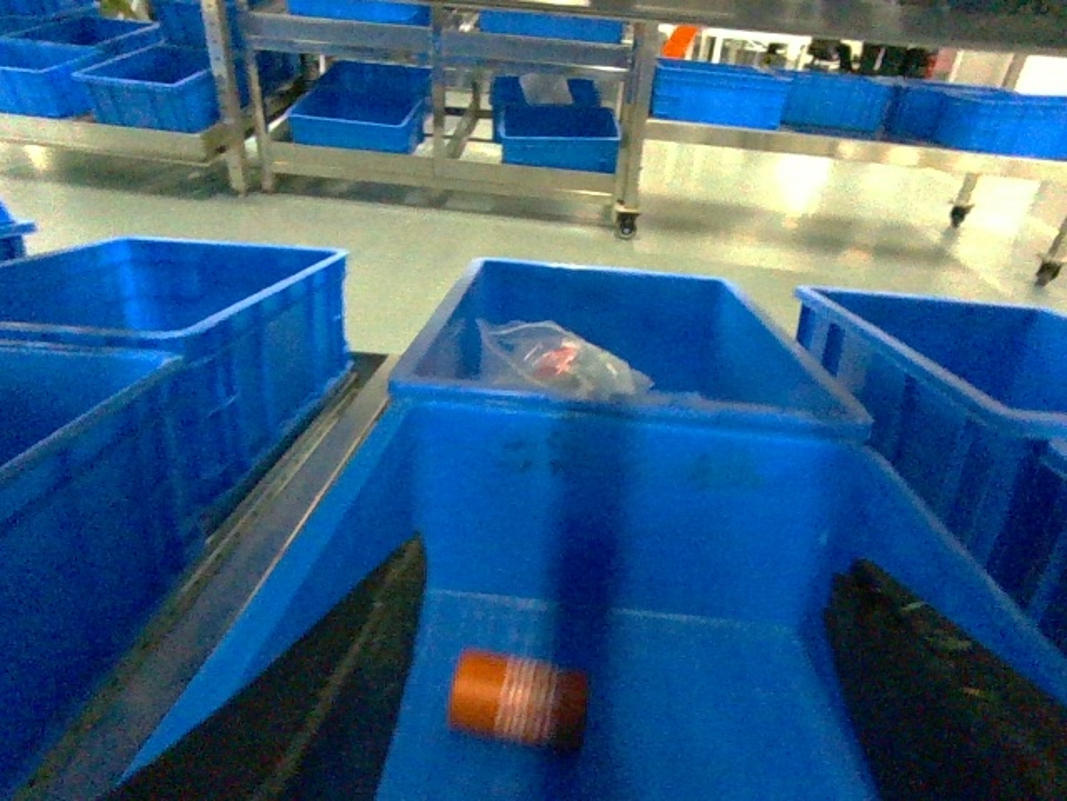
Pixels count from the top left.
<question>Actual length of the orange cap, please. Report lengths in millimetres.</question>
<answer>81</answer>
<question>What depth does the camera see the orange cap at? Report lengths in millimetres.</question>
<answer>394</answer>
